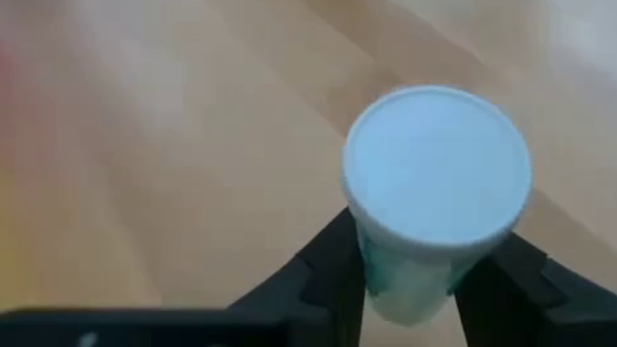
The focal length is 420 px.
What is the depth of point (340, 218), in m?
0.093
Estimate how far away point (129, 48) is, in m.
0.227
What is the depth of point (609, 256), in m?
0.155
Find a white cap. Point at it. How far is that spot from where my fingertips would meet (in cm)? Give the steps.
Where the fingertips would meet: pixel (406, 220), depth ≈ 10.9 cm
White cap: pixel (435, 159), depth ≈ 5.7 cm
Forward = object depth − fingertip depth = 5.7 − 10.9 = -5.2 cm
Right of the fingertips ≈ -0.1 cm
Down from the fingertips ≈ -1.7 cm
Distance = √(forward² + right² + down²) = √((-5.2)² + (-0.1)² + (-1.7)²) = 5.5 cm
